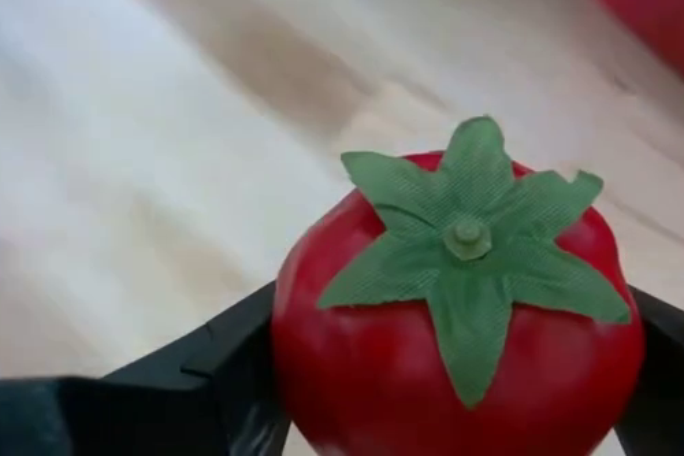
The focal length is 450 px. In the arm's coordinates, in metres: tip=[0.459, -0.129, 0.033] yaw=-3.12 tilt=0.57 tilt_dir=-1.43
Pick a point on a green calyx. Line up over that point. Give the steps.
Green calyx: at (467, 255)
Going straight down, the gripper lands at: (443, 287)
Gap right in the picture: about 0.002 m
Gap up in the picture: about 0.003 m
Picture right, in the arm's axes = (cos(yaw), sin(yaw)) = (cos(-3.12), sin(-3.12)) = (-1.000, -0.022)
Picture up, in the arm's axes = (-sin(yaw), cos(yaw)) = (0.022, -1.000)
Move = gap right * picture right + gap up * picture up = 0.002 * (-1.000, -0.022) + 0.003 * (0.022, -1.000) = (-0.002, -0.003) m
Goal = tip + move = (0.459, -0.129) + (-0.002, -0.003) = (0.457, -0.132) m
Distance to move = sqrt((-0.002)^2 + (-0.003)^2) = 0.004 m
Lined up before moving (within 0.02 m)? 0.004 < 0.02, so yes
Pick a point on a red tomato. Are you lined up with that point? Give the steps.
Red tomato: at (370, 399)
Going straight down, the gripper lands at: (443, 287)
Gap right in the picture: about -0.012 m
Gap up in the picture: about -0.018 m
Picture right, in the arm's axes = (cos(yaw), sin(yaw)) = (cos(-3.12), sin(-3.12)) = (-1.000, -0.022)
Picture up, in the arm's axes = (-sin(yaw), cos(yaw)) = (0.022, -1.000)
Move = gap right * picture right + gap up * picture up = -0.012 * (-1.000, -0.022) + (-0.018) * (0.022, -1.000) = (0.012, 0.018) m
Goal = tip + move = (0.459, -0.129) + (0.012, 0.018) = (0.471, -0.111) m
Distance to move = sqrt(0.012^2 + 0.018^2) = 0.022 m
Lined up (within 0.02 m)? 0.022 >= 0.02, so no
